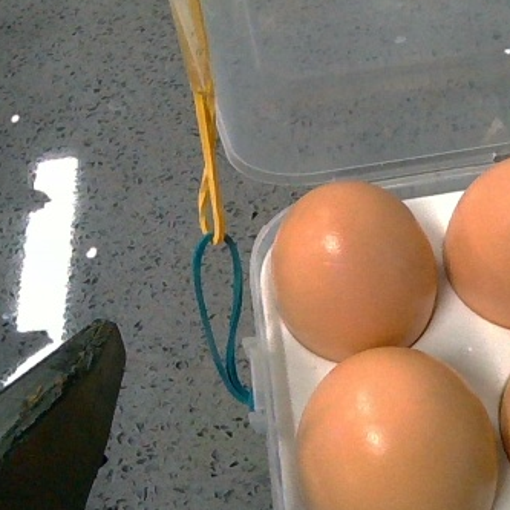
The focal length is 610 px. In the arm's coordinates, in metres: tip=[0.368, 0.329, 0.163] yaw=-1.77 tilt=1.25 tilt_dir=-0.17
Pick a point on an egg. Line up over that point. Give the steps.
Egg: pixel (397, 449)
Going straight down, the gripper lands at: (359, 407)
Offset right in the image ≈ 0.007 m
Offset up in the image ≈ -0.008 m
Image right, in the arm's axes = (cos(yaw), sin(yaw)) = (cos(-1.77), sin(-1.77)) = (-0.198, -0.980)
Image up, in the arm's axes = (-sin(yaw), cos(yaw)) = (0.980, -0.198)
Move = offset right * image right + offset up * image up = 0.007 * (-0.198, -0.980) + (-0.008) * (0.980, -0.198) = (-0.009, -0.005) m
Target = tip + move = (0.368, 0.329) + (-0.009, -0.005) = (0.359, 0.324) m
Distance to move = sqrt((-0.009)^2 + (-0.005)^2) = 0.010 m
Already lined up (within 0.02 m)? 0.010 < 0.02, so yes
